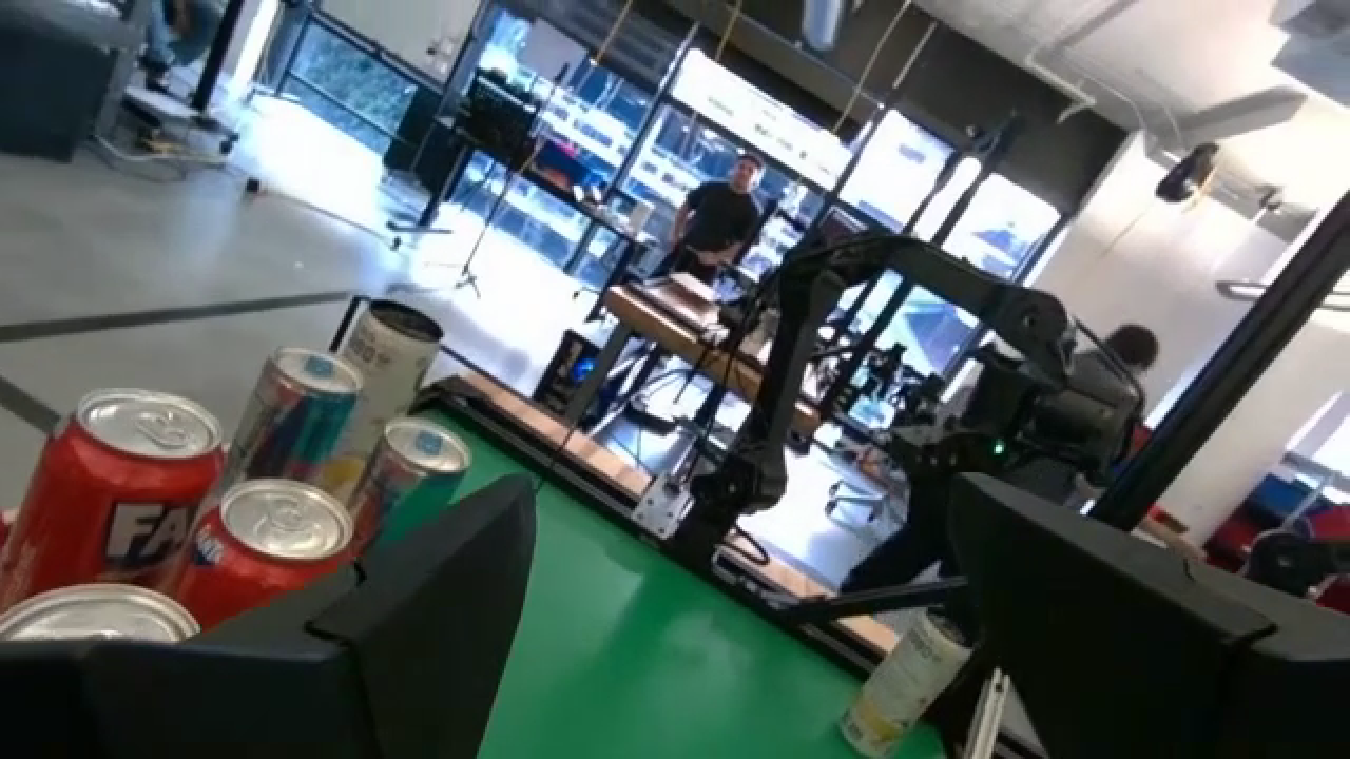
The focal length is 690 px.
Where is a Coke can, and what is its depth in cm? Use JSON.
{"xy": [418, 462], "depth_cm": 38.8}
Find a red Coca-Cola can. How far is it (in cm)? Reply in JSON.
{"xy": [275, 538], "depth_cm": 29.1}
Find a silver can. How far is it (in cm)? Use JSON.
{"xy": [391, 346], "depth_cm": 46.5}
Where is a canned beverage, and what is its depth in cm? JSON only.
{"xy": [133, 460], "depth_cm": 28.9}
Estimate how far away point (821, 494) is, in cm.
418.7
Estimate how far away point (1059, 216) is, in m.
4.483
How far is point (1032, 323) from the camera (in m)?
0.638
